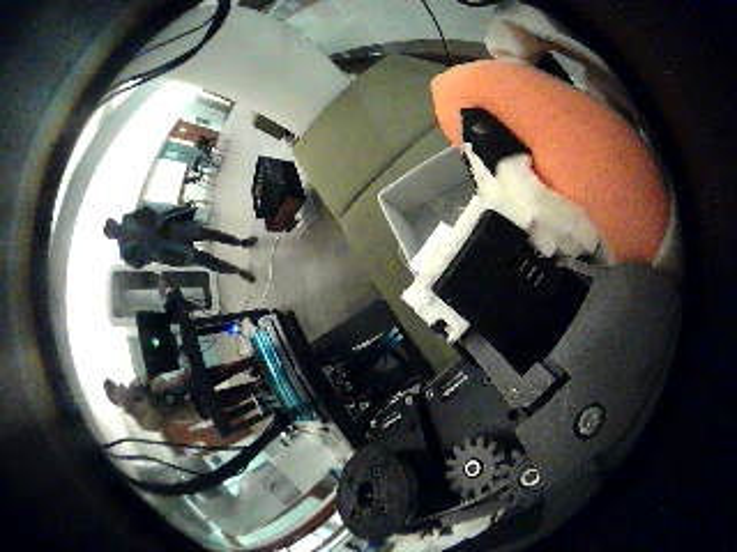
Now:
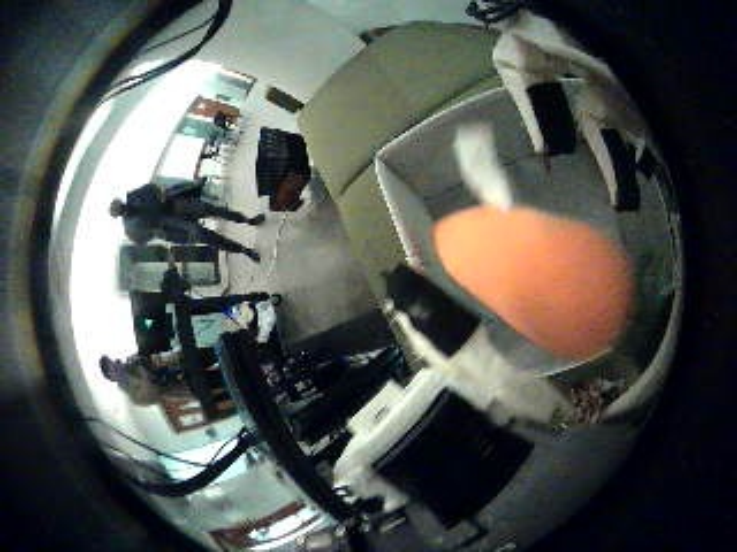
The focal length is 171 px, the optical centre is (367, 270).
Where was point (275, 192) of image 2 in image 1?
[272, 214]
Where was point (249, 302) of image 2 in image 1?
[251, 318]
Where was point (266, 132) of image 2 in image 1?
[263, 159]
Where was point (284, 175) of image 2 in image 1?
[282, 199]
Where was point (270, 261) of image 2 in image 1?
[266, 280]
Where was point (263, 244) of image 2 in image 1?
[258, 266]
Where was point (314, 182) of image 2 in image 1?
[307, 205]
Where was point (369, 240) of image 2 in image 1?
[369, 247]
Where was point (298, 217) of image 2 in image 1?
[292, 238]
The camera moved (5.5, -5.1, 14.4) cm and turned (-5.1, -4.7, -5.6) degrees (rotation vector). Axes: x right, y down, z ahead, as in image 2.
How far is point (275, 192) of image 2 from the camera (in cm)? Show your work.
Match in image 1: (272, 214)
Lens distortion: too large to triangulate
Estimated depth ≈ 92.5 cm
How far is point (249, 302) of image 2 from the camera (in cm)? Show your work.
Match in image 1: (251, 318)
Lens distortion: too large to triangulate
Estimated depth ≈ 120.3 cm
